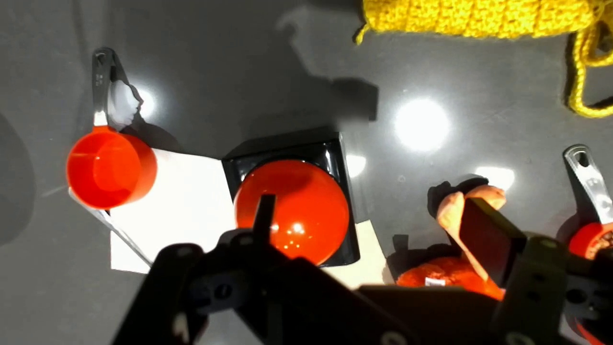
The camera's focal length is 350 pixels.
the dome at [302, 201] or the white napkin at [184, 201] farther away	white napkin
the red measuring cup at [107, 167] camera range (millimetres)	362
camera depth of the surface at [93, 268] (millimetres)	412
farther item, the surface at [153, 191] vs the surface at [550, 306]	surface at [153, 191]
the surface at [386, 244] distance to camera (millimetres)	363
distance from the red measuring cup at [107, 167] to the white napkin at [184, 201] (millimetres)	84
the surface at [189, 26]-the surface at [357, 271] closer to camera	surface at [189, 26]
